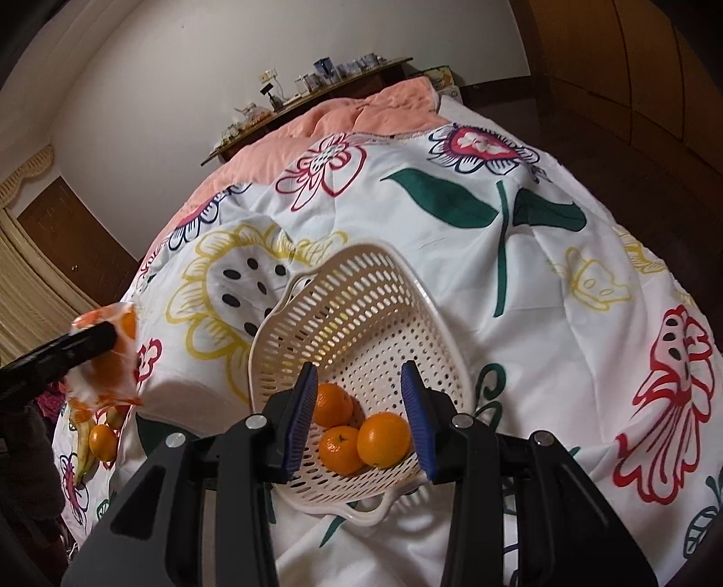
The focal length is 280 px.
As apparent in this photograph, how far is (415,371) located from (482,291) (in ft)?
0.398

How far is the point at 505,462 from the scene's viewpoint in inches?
2.37

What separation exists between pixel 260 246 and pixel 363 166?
174 mm

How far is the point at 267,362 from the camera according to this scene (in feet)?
0.782

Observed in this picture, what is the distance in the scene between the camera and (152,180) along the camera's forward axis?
7.708ft

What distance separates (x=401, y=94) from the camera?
912mm

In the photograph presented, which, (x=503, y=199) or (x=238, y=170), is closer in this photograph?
(x=503, y=199)

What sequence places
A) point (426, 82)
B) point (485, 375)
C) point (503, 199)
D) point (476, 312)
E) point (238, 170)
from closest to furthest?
1. point (485, 375)
2. point (476, 312)
3. point (503, 199)
4. point (238, 170)
5. point (426, 82)

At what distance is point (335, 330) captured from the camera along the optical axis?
246 mm

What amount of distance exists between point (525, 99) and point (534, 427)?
3251mm

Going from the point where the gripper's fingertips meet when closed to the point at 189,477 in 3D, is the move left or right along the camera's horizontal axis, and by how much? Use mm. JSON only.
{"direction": "left", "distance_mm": 46}

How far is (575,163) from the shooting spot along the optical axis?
3.767 feet

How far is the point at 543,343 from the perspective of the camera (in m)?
0.160

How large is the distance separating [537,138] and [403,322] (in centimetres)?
211.9

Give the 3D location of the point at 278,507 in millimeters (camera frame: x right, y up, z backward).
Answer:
(-56, -144, -146)

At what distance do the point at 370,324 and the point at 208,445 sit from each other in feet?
0.609

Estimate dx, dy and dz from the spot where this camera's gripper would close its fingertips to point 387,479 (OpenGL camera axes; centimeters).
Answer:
(1.6, -7.5, -1.5)

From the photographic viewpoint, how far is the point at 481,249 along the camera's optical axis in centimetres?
21.2

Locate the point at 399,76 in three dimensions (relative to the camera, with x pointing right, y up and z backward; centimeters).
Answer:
(35.3, 195.5, -186.5)

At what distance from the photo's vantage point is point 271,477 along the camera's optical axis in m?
0.062

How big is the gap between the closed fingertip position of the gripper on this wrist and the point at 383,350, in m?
0.106

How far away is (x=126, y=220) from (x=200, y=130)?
168.3cm

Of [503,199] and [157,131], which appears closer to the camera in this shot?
[503,199]

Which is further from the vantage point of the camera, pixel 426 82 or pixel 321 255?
pixel 426 82

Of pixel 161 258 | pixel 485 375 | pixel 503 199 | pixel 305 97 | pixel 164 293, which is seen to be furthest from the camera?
pixel 305 97

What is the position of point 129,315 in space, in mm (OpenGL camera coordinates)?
(-165, -13, -149)

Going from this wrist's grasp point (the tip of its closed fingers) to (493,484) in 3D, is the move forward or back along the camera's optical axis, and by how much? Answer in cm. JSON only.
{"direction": "back", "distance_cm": 8.0}
